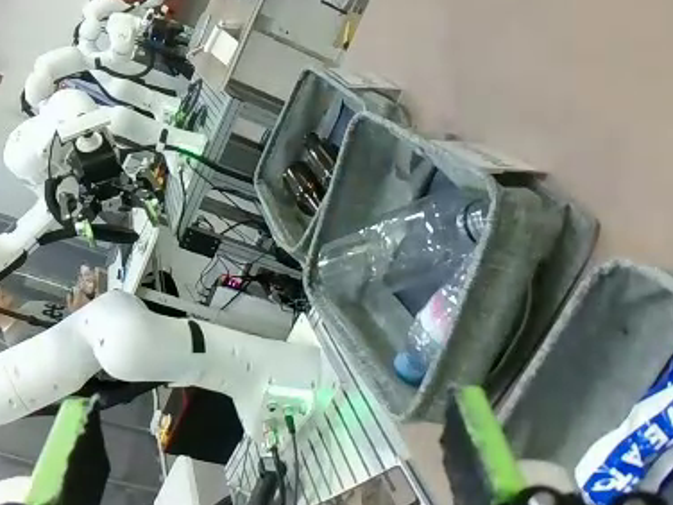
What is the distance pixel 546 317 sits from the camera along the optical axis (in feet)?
1.710

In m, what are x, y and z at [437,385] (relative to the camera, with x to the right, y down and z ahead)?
(0.082, 0.106, 0.506)

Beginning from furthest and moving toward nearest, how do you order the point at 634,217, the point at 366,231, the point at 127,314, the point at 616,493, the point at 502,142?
the point at 127,314
the point at 366,231
the point at 502,142
the point at 634,217
the point at 616,493

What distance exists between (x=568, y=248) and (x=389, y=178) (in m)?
0.280

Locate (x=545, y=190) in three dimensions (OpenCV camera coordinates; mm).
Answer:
(190, -54, 566)

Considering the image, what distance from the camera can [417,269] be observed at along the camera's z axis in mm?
714

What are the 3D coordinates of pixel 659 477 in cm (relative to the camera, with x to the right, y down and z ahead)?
(20.2, 13.8, 34.8)

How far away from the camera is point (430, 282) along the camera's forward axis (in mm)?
687

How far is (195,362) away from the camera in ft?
3.298

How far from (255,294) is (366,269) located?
2.073m

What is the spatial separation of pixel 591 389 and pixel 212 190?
7.660 feet

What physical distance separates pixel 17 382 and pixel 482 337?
0.737 metres

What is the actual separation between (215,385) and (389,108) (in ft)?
1.762

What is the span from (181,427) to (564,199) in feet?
5.997

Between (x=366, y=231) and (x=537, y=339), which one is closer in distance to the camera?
(x=537, y=339)

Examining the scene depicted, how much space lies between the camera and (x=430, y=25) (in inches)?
33.74

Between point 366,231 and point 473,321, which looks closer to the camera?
point 473,321

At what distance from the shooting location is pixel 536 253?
48.9cm

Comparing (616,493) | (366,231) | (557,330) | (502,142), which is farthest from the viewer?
(366,231)

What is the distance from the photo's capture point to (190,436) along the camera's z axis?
211.2 centimetres

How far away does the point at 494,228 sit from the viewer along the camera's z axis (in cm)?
46.5

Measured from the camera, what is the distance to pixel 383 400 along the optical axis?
567 mm

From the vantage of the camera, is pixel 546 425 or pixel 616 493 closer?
pixel 616 493
